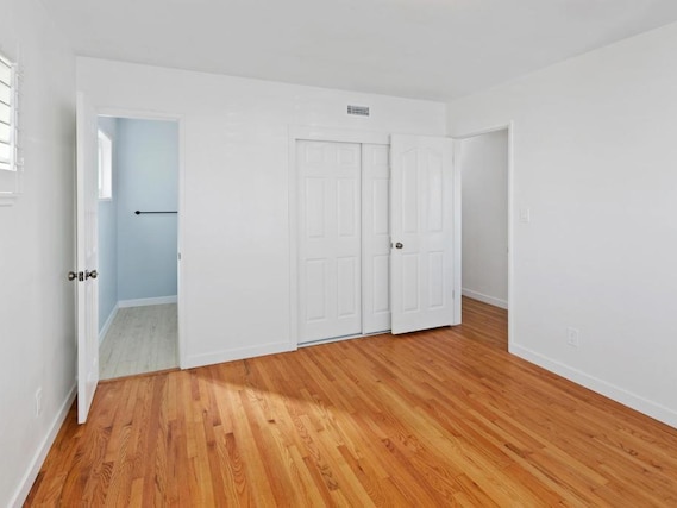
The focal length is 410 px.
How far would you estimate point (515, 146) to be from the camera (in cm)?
357

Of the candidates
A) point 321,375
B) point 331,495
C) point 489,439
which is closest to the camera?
point 331,495

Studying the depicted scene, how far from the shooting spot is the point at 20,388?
1844 millimetres

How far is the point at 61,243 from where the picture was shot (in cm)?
256

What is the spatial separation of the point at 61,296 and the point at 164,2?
1.86 m

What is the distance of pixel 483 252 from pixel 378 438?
3.98 metres

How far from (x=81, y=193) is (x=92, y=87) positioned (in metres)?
1.13

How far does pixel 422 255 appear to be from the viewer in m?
4.31

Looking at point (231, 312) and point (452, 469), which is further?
point (231, 312)

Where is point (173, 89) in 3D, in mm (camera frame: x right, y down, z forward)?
(-1324, -1314, 3248)

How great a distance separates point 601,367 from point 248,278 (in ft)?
9.35

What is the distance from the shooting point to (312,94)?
12.3ft

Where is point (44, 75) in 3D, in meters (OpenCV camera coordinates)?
(-1.65, -1.00, 2.27)

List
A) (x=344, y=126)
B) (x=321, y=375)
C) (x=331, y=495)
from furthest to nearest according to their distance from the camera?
(x=344, y=126) > (x=321, y=375) > (x=331, y=495)

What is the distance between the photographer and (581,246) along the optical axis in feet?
10.1

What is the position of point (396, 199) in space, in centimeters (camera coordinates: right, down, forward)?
(59, -56, 413)

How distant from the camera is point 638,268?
2.70m

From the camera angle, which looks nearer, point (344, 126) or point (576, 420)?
point (576, 420)

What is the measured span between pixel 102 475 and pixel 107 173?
12.2 ft

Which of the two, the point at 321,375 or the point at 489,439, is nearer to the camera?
the point at 489,439

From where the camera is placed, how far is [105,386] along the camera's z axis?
119 inches

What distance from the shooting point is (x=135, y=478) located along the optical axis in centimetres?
200

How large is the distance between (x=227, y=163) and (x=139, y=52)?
3.25ft
